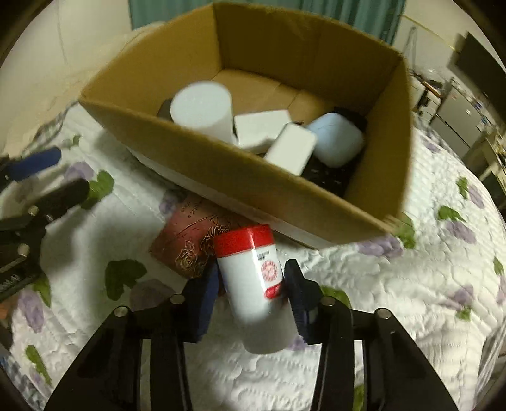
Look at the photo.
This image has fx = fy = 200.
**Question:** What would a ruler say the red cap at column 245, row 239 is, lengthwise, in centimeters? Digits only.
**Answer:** 3.3

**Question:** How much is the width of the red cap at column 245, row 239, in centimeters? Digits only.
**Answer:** 1.2

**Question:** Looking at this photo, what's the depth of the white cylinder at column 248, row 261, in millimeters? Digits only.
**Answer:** 98

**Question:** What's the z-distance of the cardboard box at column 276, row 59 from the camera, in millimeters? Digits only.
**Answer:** 181

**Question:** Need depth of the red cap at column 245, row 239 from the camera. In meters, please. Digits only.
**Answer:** 0.101

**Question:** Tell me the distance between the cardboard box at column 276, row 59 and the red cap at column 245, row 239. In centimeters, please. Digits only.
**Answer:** 21.7

